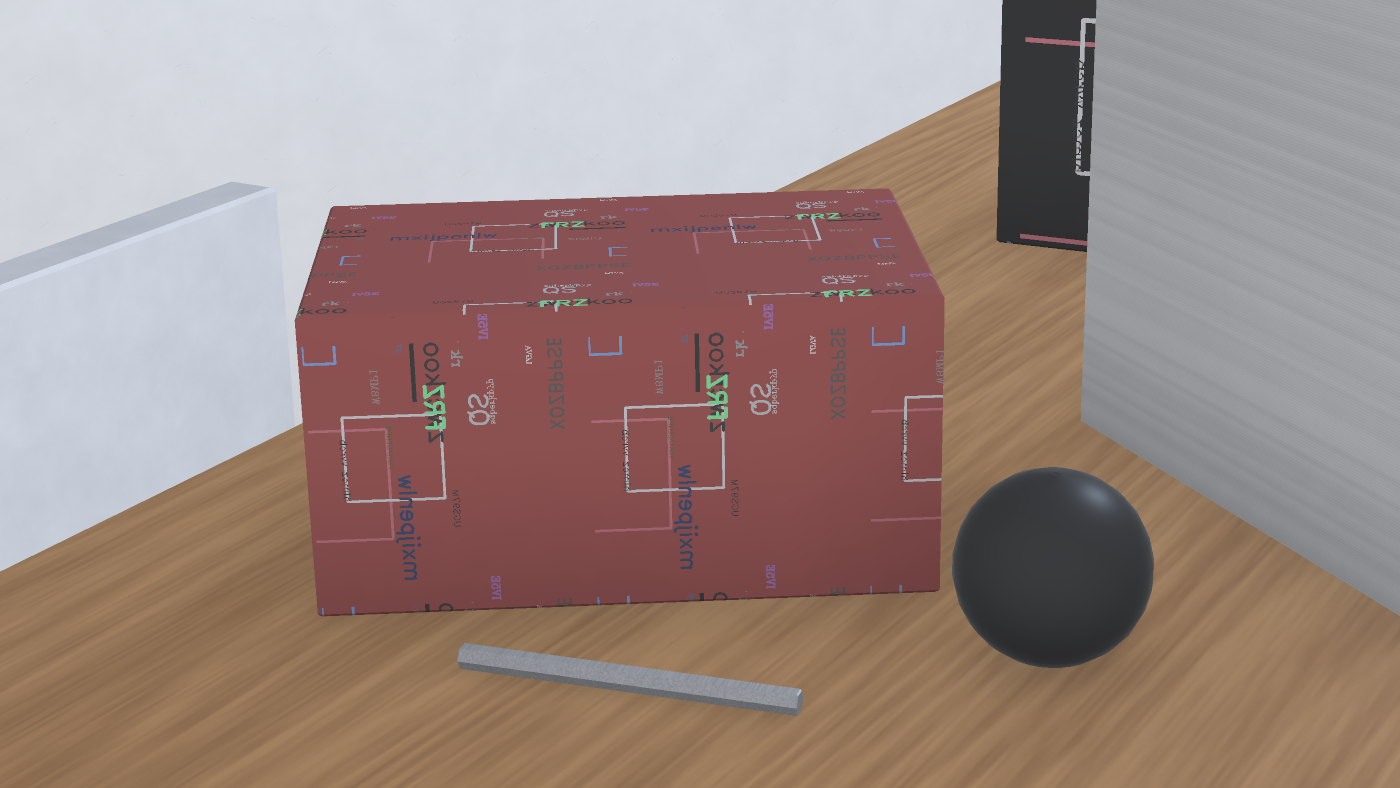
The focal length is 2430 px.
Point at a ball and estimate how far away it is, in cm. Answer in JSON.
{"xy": [1053, 567], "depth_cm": 46.5}
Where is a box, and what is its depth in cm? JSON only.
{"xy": [621, 402], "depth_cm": 50.2}
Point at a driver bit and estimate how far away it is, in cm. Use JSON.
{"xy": [631, 679], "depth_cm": 47.8}
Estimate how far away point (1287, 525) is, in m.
0.540
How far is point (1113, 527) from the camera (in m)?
0.469
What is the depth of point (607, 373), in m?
0.500
